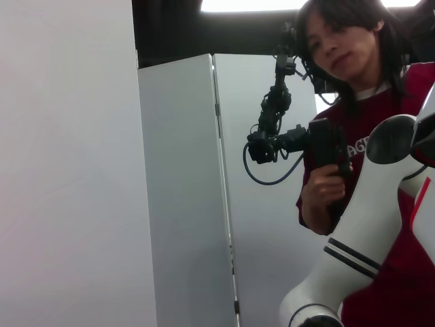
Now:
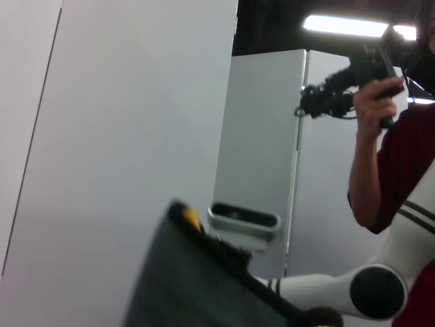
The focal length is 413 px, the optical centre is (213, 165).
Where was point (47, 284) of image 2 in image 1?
out of view
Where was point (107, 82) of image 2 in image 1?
[10, 147]
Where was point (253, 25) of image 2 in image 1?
[150, 14]
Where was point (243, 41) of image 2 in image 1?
[143, 31]
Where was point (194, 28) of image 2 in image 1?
[94, 71]
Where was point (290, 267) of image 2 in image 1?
[237, 271]
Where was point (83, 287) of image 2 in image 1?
out of view
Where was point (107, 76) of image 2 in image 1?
[9, 141]
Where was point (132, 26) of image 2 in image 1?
[25, 80]
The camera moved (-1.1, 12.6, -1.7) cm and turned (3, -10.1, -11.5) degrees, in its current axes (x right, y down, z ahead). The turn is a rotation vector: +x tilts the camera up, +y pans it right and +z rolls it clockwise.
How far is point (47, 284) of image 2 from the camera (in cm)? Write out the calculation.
Match in image 1: out of view, so can't triangulate
Depth ~ 81.1 cm
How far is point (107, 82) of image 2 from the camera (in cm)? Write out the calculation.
Match in image 1: (10, 147)
Lens distortion: small
With the camera's turn undone = (10, 147) rotated by (-3, 10.1, 11.5) degrees = (99, 139)
Shift in y = 139 - 82 = 57 px
Pixels from centre = 139 - 165 = -26 px
Depth = (focal length * move down - pixels from centre * move ahead) / shift = (413 * 12.6 - (-26) * (-1.7)) / 57 = (5203.8 - 44.2) / 57 = 5159.6 / 57 = 90.5 cm
